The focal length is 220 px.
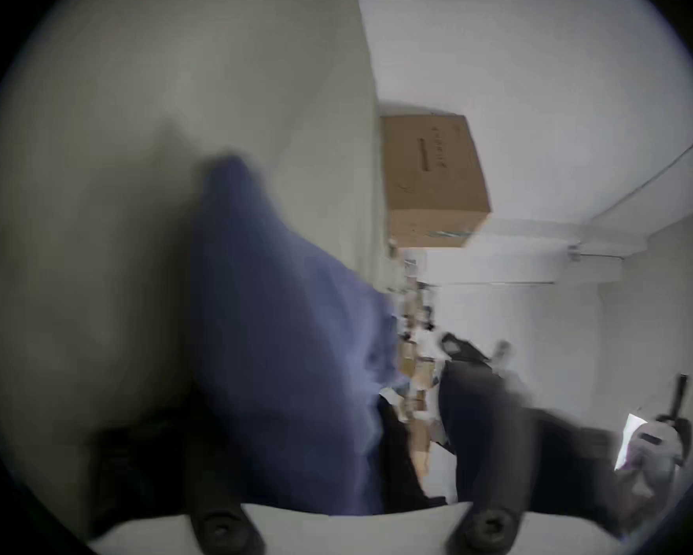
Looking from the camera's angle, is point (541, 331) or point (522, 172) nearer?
point (522, 172)

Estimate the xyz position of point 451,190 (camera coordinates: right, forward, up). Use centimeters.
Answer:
(48.1, 89.7, 39.8)

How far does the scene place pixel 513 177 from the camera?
1.27m

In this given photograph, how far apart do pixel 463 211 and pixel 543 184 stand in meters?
1.20

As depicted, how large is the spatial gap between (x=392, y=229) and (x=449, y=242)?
0.39 meters

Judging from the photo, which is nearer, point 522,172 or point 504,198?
point 522,172

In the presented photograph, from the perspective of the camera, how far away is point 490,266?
2823 millimetres

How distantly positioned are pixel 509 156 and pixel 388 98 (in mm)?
910

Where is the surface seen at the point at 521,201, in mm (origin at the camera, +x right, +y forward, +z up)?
(1554, 1514, 671)

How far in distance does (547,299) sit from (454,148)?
350.4cm

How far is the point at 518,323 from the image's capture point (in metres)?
2.84

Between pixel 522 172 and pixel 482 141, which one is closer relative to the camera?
pixel 482 141

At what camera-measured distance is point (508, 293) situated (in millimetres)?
2910

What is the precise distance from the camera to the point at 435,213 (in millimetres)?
899

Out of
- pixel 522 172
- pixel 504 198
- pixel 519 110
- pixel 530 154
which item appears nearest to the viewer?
pixel 519 110

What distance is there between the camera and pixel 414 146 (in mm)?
977

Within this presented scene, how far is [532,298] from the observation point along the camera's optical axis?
9.189ft

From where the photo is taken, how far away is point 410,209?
91.7 centimetres

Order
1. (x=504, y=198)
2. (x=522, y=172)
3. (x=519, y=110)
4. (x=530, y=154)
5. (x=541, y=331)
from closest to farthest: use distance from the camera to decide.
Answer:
(x=519, y=110), (x=530, y=154), (x=522, y=172), (x=504, y=198), (x=541, y=331)

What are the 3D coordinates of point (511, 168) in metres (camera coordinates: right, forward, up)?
(1.190, 1.195, 0.778)

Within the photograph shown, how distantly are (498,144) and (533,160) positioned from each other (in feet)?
1.11

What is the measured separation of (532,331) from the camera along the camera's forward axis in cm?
276.8

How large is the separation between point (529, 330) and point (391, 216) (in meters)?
3.52
